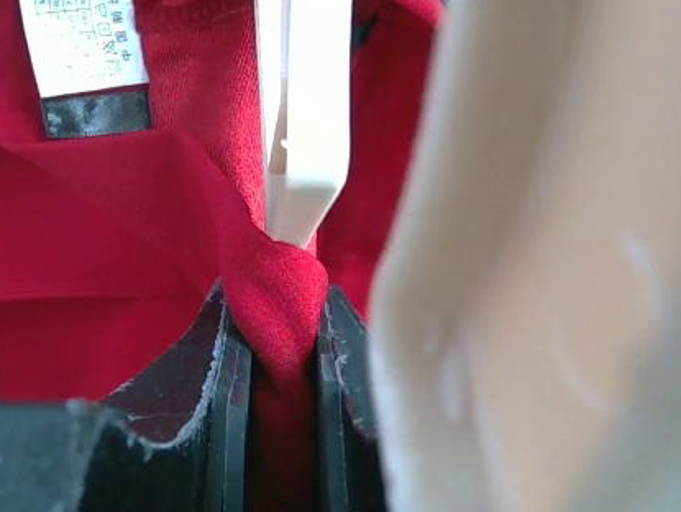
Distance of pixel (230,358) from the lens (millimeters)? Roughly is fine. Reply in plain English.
From the lens, pixel (230,358) is about 97 mm away.
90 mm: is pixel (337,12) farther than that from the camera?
Yes.
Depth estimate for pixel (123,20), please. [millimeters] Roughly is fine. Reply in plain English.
The camera sees pixel (123,20) at a depth of 158 mm.
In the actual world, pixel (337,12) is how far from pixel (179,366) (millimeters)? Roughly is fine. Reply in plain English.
The distance of pixel (337,12) from pixel (179,366) is about 66 mm.
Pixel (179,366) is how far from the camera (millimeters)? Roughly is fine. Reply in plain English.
From where the picture was taken, pixel (179,366) is about 92 mm away.
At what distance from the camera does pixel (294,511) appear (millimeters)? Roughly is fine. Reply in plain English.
The range from the camera to pixel (294,511) is 98 mm.
